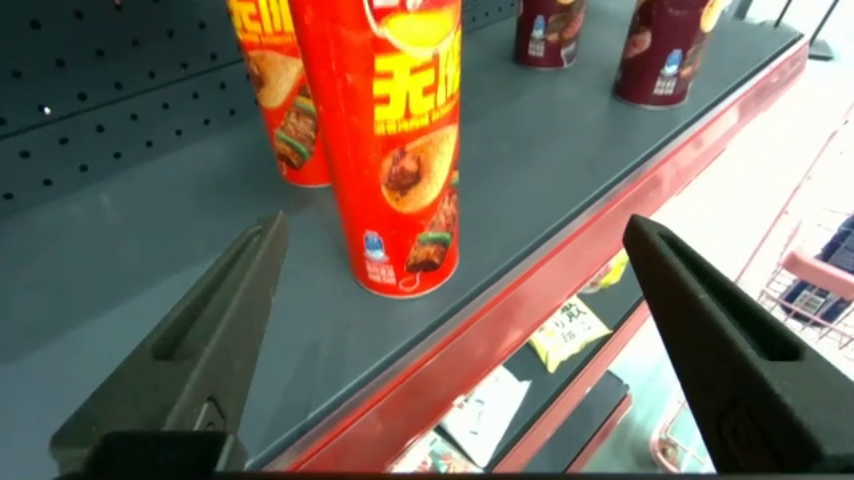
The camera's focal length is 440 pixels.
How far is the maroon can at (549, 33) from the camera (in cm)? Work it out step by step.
Actual size ~ 6.4 cm
Endpoints: (517, 31), (579, 35)
Size in pixels = sqrt((579 - 517)**2 + (35 - 31)**2) = 62 px
Distance = focal length * actual size / size in pixels = 440 * 6.4 / 62 = 45.4 cm
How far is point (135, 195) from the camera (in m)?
0.338
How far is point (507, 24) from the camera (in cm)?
56.5
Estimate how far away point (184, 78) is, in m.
0.364
